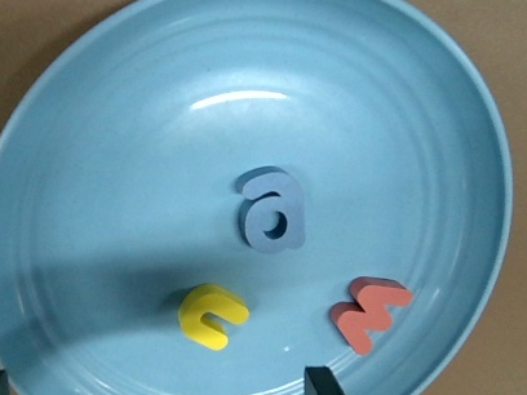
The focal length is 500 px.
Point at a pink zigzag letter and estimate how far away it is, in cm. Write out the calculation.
Pixel: (362, 316)
Edges: (345, 336), (390, 280)
Apparent size = sqrt((390 - 345)^2 + (336 - 280)^2) = 72 px
Real size ≈ 3.0 cm
Distance from the camera = focal length * real size / apparent size = 500 * 3.0 / 72 = 20.8 cm
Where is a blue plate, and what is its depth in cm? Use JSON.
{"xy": [308, 74], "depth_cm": 17.8}
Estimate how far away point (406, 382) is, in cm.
21.3
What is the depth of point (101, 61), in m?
0.153
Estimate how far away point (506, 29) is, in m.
0.193
